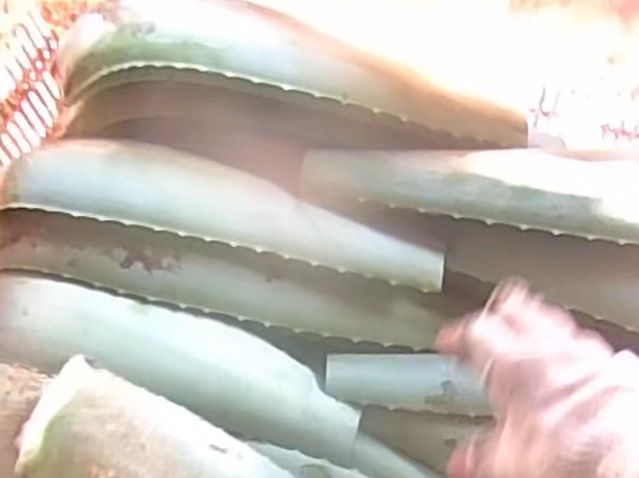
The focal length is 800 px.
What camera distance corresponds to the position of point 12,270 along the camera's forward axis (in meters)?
0.596

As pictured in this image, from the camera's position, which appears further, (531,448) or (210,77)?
(210,77)

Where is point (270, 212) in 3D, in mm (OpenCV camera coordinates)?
(-36, -19, 593)

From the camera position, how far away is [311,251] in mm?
587

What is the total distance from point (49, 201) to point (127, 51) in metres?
0.123

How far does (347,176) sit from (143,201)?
0.151 metres

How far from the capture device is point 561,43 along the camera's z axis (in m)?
0.611

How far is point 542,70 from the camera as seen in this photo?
641 millimetres

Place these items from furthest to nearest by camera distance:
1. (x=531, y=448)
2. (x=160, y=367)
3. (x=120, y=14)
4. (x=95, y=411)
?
1. (x=120, y=14)
2. (x=160, y=367)
3. (x=95, y=411)
4. (x=531, y=448)

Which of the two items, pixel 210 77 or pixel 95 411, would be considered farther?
pixel 210 77

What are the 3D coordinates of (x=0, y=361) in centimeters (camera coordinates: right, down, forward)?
(-22.5, 8.6, 56.7)

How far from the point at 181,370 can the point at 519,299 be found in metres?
0.234

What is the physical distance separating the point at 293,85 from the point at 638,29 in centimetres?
24.9

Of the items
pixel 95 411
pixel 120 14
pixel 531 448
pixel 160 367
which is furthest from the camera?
pixel 120 14

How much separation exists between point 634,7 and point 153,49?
0.343 meters

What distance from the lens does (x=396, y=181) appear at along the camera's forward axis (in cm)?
59.7

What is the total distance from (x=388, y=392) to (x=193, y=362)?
0.142 meters

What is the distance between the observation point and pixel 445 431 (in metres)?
0.572

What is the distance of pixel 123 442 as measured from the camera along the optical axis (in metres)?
0.484

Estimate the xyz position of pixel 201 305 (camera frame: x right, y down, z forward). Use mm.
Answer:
(-86, 49, 589)

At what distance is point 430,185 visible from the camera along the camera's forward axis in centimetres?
59.2

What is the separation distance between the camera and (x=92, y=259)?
0.584 meters

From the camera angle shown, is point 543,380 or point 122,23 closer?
point 543,380
